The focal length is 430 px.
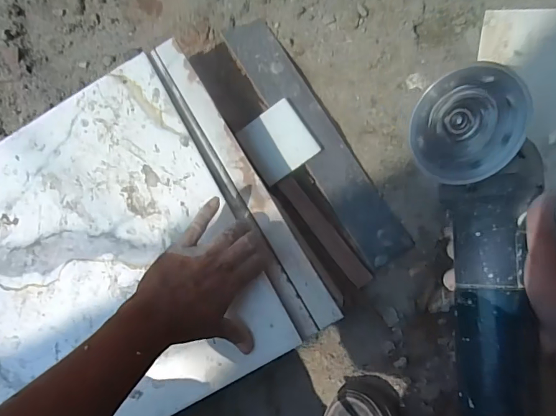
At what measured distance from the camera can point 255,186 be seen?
0.51m

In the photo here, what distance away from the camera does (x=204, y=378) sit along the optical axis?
0.48 m

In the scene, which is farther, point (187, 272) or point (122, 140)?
point (122, 140)

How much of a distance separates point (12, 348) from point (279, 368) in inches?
13.07

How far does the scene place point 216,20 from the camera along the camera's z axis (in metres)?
0.62

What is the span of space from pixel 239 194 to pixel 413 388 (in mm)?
325

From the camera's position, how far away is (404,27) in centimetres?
57.6

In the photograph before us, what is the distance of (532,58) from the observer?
51.3 centimetres

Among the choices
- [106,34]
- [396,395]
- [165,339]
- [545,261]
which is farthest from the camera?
[106,34]

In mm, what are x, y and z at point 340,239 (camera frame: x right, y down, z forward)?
(82, 41, 563)

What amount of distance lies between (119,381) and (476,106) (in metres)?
0.35

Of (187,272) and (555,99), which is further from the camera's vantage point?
(555,99)

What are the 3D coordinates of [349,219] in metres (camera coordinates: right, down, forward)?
(0.093, 0.015, 0.556)

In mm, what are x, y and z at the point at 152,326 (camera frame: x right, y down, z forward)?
(-109, 104, 372)

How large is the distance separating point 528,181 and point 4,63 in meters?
0.73

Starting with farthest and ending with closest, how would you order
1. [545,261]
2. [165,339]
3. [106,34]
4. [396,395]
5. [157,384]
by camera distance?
[106,34], [396,395], [157,384], [165,339], [545,261]

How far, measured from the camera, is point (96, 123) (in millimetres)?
533

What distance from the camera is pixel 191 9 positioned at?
628 mm

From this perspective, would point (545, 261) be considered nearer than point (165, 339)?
Yes

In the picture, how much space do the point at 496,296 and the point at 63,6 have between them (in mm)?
730

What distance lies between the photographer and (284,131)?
1.878 feet

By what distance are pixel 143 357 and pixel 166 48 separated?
0.38m

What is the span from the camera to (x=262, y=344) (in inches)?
18.64
